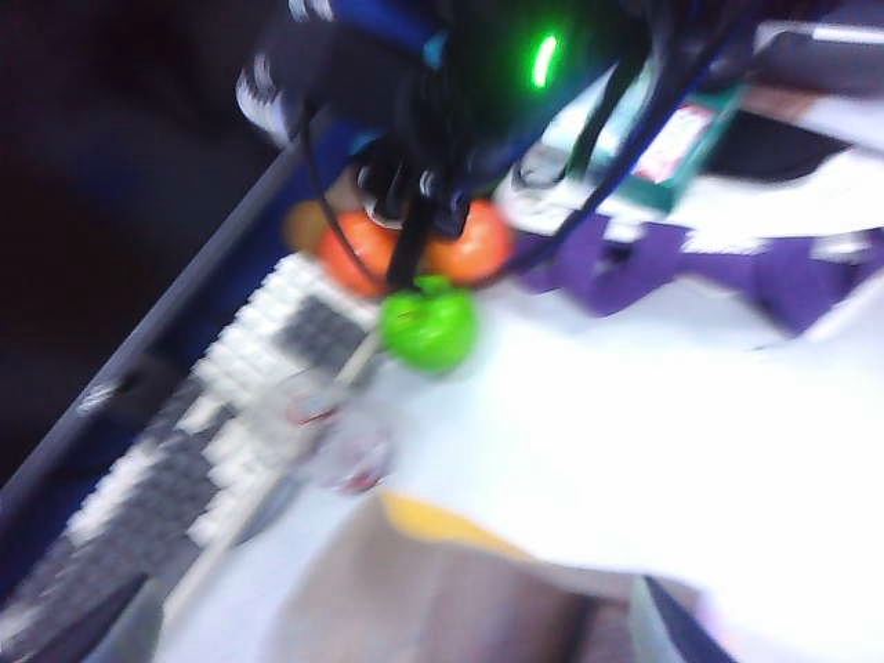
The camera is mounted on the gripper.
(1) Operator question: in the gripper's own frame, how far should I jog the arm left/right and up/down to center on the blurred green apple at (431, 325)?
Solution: Go 1.2 centimeters to the left and 15.2 centimeters down.
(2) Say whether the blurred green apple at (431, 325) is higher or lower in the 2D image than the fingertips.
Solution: The blurred green apple at (431, 325) is higher in the 2D image.
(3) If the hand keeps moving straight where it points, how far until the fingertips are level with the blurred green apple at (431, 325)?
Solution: Looks like 36.6 centimeters.
